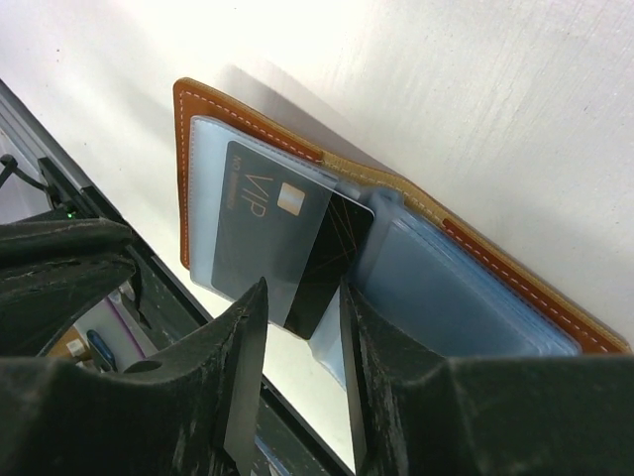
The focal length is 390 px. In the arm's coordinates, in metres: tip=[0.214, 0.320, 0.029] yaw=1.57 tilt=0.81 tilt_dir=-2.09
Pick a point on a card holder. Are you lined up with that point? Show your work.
Card holder: pixel (194, 98)
Going straight down, the gripper lands at: (313, 285)
Offset right in the picture ≈ -0.035 m
Offset up in the picture ≈ 0.068 m
Picture right, in the arm's axes = (cos(yaw), sin(yaw)) = (cos(1.57), sin(1.57)) = (0.001, 1.000)
Picture up, in the arm's axes = (-sin(yaw), cos(yaw)) = (-1.000, 0.001)
Move = offset right × picture right + offset up × picture up = -0.035 × (0.001, 1.000) + 0.068 × (-1.000, 0.001) = (-0.068, -0.035) m
Target = tip + move = (0.214, 0.320) + (-0.068, -0.035) = (0.146, 0.285) m
Distance to move = √((-0.068)² + (-0.035)²) = 0.076 m
Lined up (within 0.02 m)? 0.076 ≥ 0.02, so no
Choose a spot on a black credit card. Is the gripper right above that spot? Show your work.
Black credit card: pixel (273, 208)
Going straight down, the gripper lands at: (313, 285)
Offset right in the picture ≈ -0.010 m
Offset up in the picture ≈ 0.033 m
Picture right, in the arm's axes = (cos(yaw), sin(yaw)) = (cos(1.57), sin(1.57)) = (0.001, 1.000)
Picture up, in the arm's axes = (-sin(yaw), cos(yaw)) = (-1.000, 0.001)
Move = offset right × picture right + offset up × picture up = -0.010 × (0.001, 1.000) + 0.033 × (-1.000, 0.001) = (-0.033, -0.010) m
Target = tip + move = (0.214, 0.320) + (-0.033, -0.010) = (0.181, 0.310) m
Distance to move = √((-0.033)² + (-0.010)²) = 0.034 m
Lined up (within 0.02 m)? 0.034 ≥ 0.02, so no
